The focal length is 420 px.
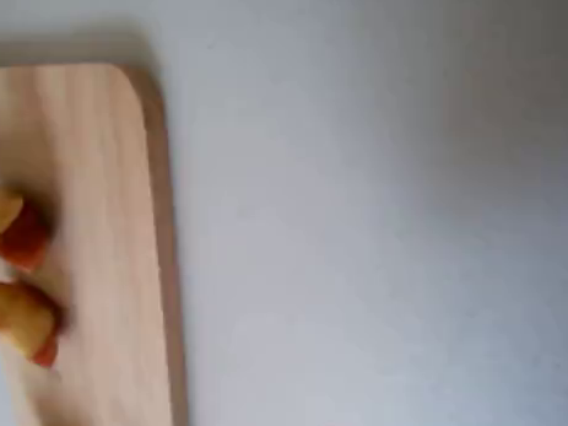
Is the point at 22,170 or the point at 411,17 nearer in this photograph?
the point at 411,17

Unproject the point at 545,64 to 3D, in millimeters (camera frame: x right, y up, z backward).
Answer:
(47, 27, -92)

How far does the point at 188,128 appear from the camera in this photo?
0.443 feet

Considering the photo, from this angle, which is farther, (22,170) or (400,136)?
(22,170)

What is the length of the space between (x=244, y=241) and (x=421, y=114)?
60 mm

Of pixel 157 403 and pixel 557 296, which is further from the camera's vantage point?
pixel 157 403

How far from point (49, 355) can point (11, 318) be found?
25 mm

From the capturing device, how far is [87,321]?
171mm

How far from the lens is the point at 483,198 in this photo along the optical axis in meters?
0.101

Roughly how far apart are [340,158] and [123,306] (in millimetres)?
99

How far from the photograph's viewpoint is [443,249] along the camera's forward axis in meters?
0.107

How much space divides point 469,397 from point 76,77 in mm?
151

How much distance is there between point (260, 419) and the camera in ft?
0.491

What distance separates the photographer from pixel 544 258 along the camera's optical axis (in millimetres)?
99

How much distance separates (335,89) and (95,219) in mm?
97

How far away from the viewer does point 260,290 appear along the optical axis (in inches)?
5.36

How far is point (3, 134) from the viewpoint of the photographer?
0.171 meters

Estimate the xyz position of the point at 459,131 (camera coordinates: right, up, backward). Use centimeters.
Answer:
(3.6, 1.6, -10.1)

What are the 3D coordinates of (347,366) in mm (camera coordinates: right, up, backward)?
(19, -46, -127)

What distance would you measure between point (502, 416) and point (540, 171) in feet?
0.196

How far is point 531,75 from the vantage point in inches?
3.68
